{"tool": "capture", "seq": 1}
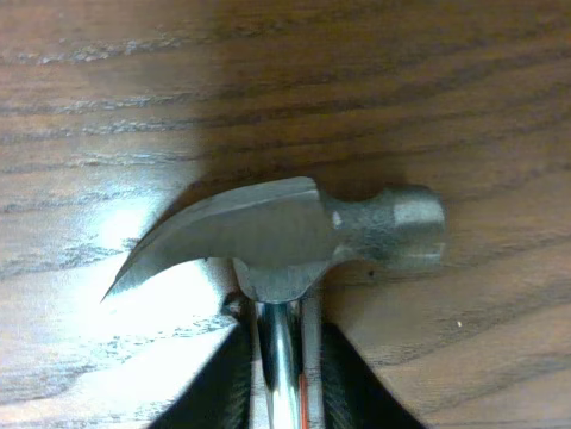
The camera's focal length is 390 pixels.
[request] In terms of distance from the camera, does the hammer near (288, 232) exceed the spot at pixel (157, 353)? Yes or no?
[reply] No
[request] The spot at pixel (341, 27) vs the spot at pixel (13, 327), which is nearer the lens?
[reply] The spot at pixel (341, 27)
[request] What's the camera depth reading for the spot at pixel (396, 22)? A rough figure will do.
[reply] Around 69 mm
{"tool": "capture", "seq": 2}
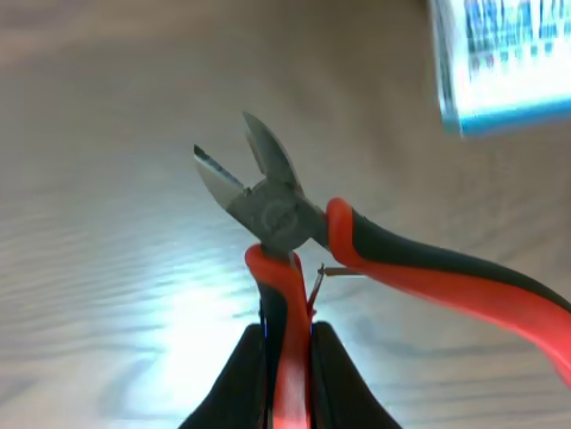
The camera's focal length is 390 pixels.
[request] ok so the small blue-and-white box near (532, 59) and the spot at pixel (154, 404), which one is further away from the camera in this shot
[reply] The spot at pixel (154, 404)
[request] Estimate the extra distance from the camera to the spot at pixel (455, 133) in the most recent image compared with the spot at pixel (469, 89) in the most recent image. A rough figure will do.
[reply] Around 27 mm
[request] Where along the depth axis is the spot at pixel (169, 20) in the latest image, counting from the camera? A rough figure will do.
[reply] Around 188 mm
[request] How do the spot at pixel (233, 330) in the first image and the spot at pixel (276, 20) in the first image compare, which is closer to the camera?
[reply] The spot at pixel (276, 20) in the first image
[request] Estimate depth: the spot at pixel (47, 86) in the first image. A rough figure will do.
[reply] Around 73 mm
